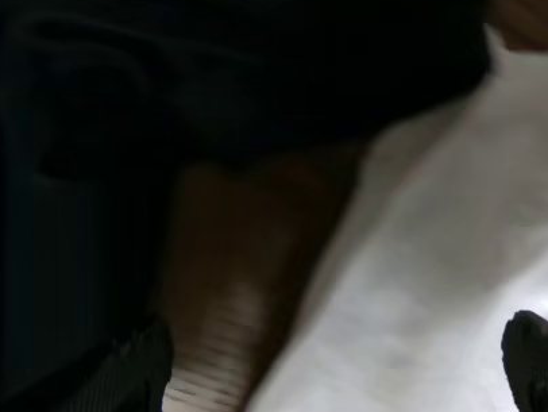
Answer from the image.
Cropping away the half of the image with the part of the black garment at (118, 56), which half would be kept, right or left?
right

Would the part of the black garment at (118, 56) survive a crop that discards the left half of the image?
no

